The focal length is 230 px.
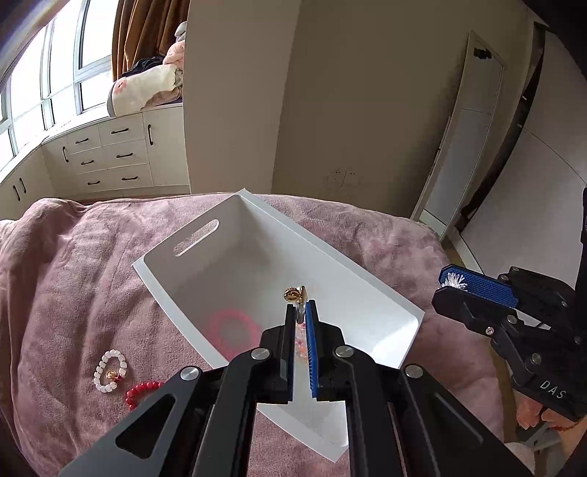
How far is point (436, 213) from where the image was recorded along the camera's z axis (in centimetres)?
128.7

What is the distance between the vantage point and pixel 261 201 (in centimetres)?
29.3

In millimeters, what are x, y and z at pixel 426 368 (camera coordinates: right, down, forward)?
(198, 176, 268)

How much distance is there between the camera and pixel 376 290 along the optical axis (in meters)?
0.23

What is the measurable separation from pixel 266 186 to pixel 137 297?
80.0 cm

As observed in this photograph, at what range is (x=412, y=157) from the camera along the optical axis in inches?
39.08

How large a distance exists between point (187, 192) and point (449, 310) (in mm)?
1469

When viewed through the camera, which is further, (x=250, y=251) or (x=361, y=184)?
(x=361, y=184)

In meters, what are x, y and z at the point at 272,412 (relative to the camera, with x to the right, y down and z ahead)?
(-0.019, 0.129, 0.148)

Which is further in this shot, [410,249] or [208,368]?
[410,249]

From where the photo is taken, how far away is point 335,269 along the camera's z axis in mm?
259

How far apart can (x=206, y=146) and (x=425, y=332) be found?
93.0 cm

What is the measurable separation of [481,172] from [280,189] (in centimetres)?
129.7

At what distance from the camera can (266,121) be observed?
74.5cm

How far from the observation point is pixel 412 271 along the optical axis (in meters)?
0.39

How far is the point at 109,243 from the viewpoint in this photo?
12.64 inches

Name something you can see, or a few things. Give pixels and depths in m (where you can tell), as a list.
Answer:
- red bead bracelet [141,393]
- white handled tray [389,297]: 0.227 m
- white bead bracelet [110,371]
- pink bracelet [231,330]
- gold heart earring [295,294]: 0.135 m

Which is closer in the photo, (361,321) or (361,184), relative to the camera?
(361,321)
